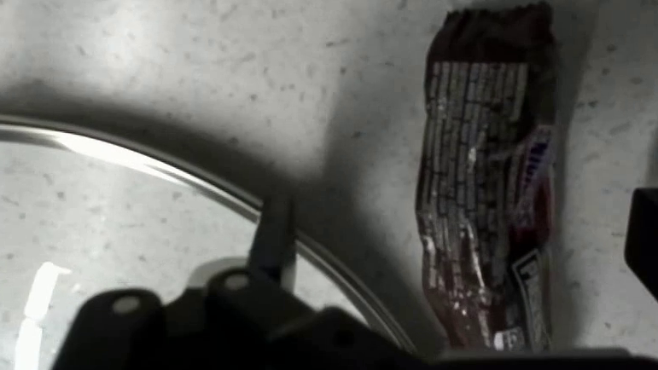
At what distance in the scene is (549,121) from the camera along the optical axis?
5.70 inches

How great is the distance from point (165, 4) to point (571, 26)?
0.106 meters

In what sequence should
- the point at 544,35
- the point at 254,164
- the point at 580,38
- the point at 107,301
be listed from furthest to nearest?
the point at 254,164, the point at 580,38, the point at 544,35, the point at 107,301

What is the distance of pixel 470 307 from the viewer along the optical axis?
0.156 meters

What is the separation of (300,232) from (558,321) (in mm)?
84

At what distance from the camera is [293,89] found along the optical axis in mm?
169

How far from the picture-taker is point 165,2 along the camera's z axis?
0.162m

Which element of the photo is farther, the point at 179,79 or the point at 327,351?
the point at 179,79

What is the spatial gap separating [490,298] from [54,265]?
132mm

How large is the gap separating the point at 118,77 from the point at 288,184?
56mm

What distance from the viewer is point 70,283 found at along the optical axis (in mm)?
199

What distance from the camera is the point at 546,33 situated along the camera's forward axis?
0.439 feet

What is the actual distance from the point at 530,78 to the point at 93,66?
0.115 metres

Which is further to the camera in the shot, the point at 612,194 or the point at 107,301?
the point at 612,194

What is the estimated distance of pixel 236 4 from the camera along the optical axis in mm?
161

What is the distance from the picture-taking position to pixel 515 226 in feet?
0.508

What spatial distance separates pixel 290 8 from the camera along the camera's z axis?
16.1 centimetres

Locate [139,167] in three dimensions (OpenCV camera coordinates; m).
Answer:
(-0.055, -0.005, 0.182)

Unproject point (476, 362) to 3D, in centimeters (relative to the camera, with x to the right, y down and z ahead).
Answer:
(2.1, 2.5, 9.1)

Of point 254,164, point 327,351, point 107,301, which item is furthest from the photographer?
point 254,164

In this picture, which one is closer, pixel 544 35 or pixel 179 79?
pixel 544 35

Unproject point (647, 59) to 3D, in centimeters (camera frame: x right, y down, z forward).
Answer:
(8.3, -3.3, 15.9)

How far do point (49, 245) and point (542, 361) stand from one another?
6.11 inches
